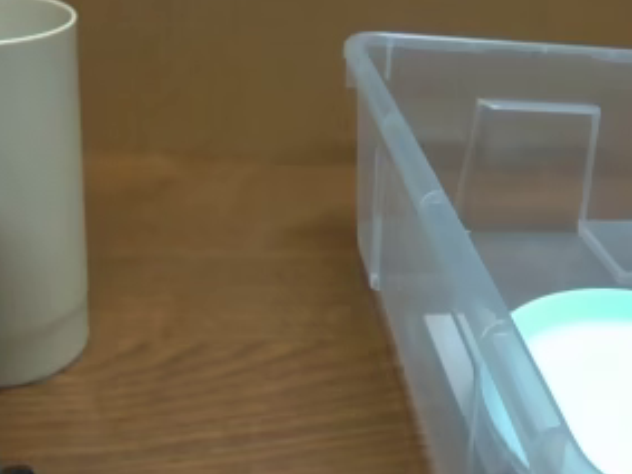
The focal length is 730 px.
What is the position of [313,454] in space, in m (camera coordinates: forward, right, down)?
(0.332, 0.000, 0.099)

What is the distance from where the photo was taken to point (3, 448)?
1.088 ft

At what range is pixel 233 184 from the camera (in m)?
0.575

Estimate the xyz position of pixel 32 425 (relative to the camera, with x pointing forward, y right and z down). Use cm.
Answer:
(34.4, -12.7, 8.6)

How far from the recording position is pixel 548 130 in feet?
1.620

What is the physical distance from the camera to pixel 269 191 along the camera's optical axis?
0.570 m

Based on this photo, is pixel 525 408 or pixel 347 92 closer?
pixel 525 408

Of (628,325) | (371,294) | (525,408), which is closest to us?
(525,408)

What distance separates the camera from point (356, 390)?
0.371 metres

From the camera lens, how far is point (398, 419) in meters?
0.353

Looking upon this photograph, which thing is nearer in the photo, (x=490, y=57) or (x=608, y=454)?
(x=608, y=454)

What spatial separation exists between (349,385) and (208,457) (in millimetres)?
82

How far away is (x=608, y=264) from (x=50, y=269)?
348 mm

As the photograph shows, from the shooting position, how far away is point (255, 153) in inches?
24.53

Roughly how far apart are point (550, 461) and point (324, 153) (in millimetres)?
494

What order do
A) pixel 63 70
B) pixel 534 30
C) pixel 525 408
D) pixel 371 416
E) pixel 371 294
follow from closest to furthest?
pixel 525 408, pixel 63 70, pixel 371 416, pixel 371 294, pixel 534 30

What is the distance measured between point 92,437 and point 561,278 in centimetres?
29.8

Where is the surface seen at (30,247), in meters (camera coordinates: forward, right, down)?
(0.333, -0.123, 0.005)

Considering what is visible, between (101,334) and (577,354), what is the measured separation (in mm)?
255

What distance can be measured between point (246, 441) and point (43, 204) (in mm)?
138

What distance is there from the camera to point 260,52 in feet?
1.906

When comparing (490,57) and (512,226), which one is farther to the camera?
(512,226)

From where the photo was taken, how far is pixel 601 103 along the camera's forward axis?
0.488m
